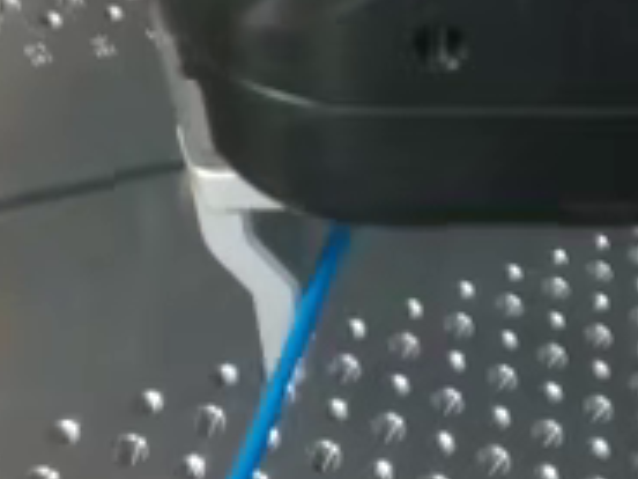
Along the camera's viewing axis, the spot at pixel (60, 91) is 31.6 centimeters out.
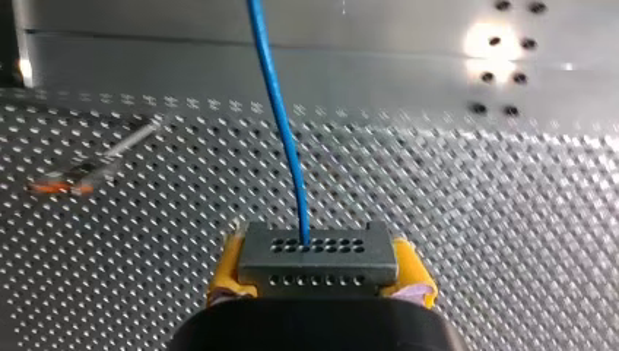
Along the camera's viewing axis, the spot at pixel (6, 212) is 45.3 centimeters out.
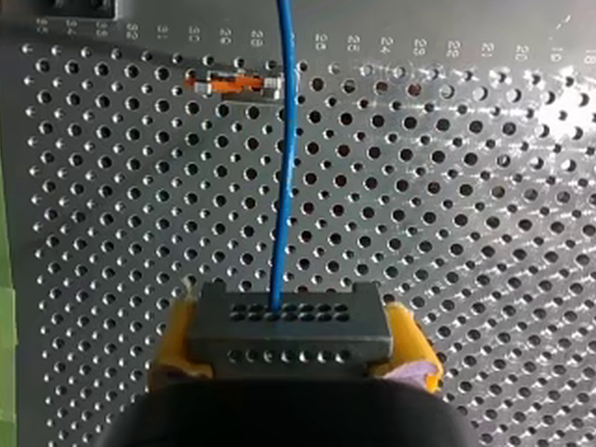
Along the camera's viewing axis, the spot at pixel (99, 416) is 43.1 centimeters out.
